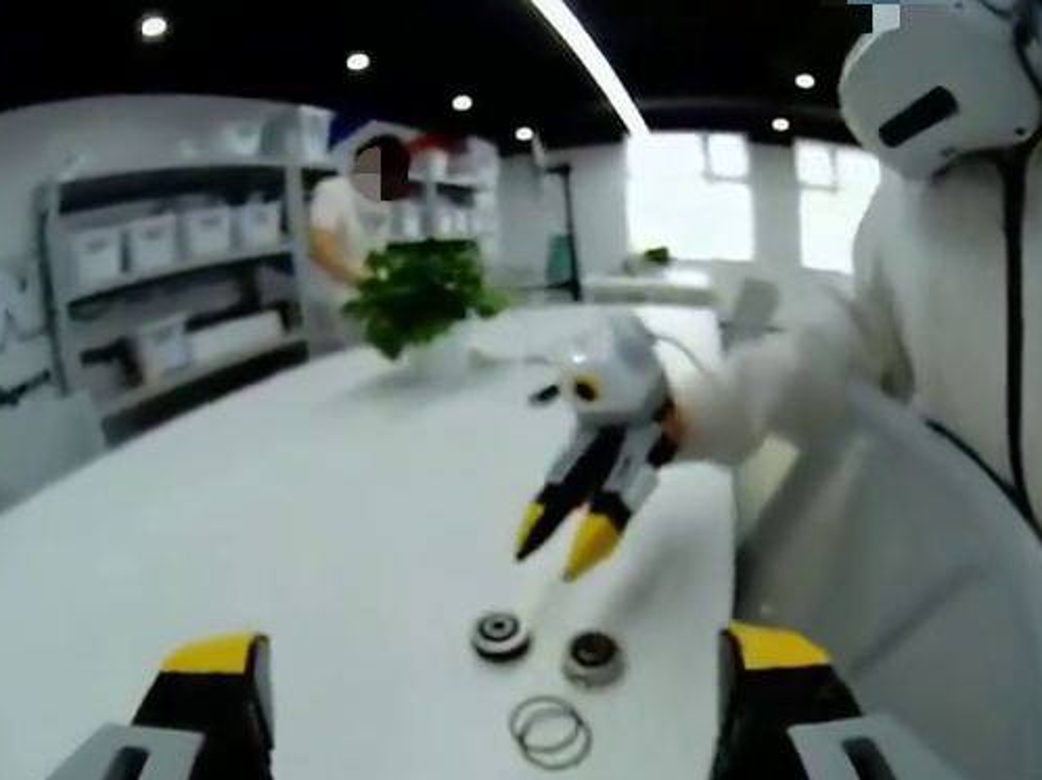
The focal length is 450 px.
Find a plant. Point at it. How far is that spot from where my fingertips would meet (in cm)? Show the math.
Where the fingertips would meet: at (498, 636), depth ≈ 11.6 cm
Plant: at (423, 287), depth ≈ 85.2 cm
Forward = object depth − fingertip depth = 85.2 − 11.6 = 73.6 cm
Right of the fingertips ≈ -12.8 cm
Down from the fingertips ≈ -34.0 cm
Total distance = √(forward² + right² + down²) = √(73.6² + (-12.8)² + (-34.0)²) = 82.1 cm
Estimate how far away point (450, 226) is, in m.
3.857
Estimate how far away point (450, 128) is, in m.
3.925
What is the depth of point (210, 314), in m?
2.410
